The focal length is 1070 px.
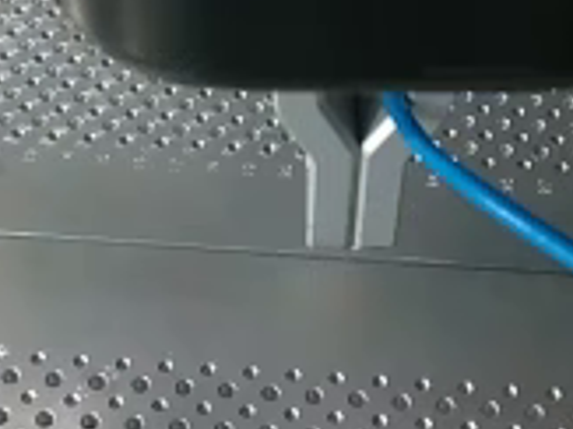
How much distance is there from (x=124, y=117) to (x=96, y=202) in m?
0.062

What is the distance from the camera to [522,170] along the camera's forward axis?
1.908 feet

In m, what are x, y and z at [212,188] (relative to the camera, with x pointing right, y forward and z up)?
(-0.039, 0.568, 0.014)

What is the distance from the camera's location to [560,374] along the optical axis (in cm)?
50.6

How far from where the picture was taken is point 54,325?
20.19 inches

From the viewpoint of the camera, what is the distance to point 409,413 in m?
0.490

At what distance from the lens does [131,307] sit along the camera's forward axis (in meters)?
0.520

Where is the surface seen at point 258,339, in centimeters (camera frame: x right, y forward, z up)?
(-1.3, 51.1, -5.9)

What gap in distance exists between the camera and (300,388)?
49.6cm

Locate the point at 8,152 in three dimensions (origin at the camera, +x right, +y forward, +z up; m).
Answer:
(-0.151, 0.579, 0.034)

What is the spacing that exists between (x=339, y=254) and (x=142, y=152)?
0.410ft

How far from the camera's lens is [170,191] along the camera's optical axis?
565mm

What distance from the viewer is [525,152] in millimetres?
590

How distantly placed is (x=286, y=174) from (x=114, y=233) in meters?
0.098

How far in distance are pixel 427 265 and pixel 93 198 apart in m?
0.177

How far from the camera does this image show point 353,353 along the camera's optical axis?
1.668 feet
